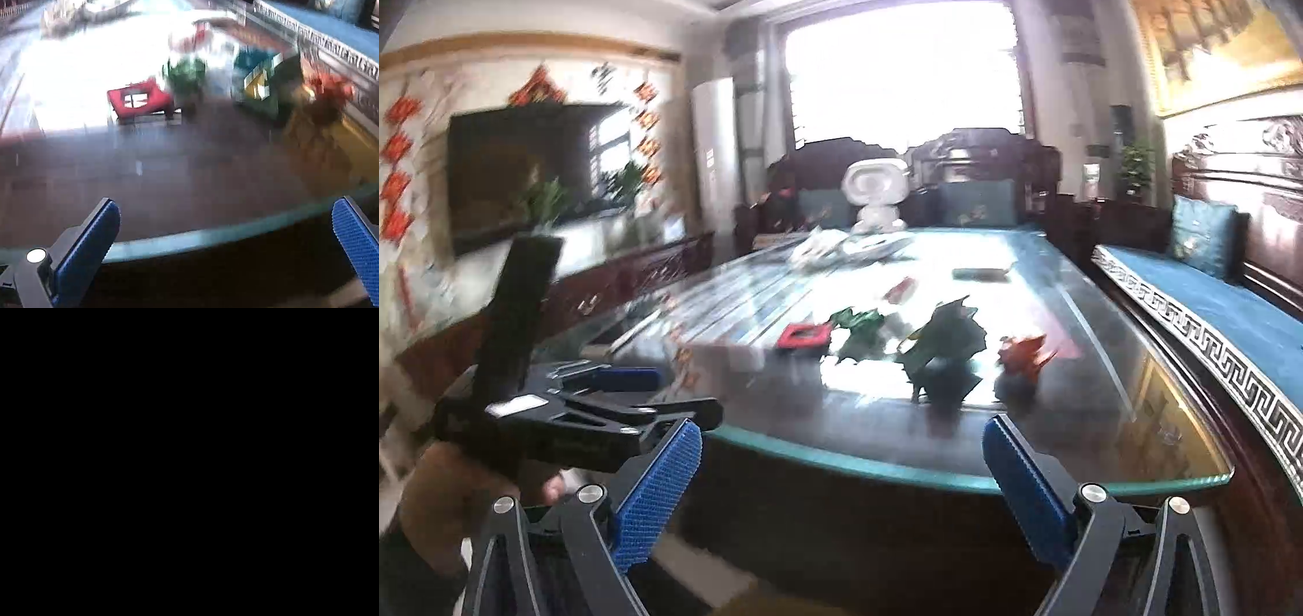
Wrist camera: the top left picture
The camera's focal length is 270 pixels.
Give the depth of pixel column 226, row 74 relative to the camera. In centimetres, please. 37.0
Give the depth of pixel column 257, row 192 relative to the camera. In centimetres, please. 20.6
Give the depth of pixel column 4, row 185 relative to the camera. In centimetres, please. 19.5
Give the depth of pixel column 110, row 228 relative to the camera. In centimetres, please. 10.7
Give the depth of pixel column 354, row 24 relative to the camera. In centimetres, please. 123.3
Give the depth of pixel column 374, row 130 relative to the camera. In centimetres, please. 27.6
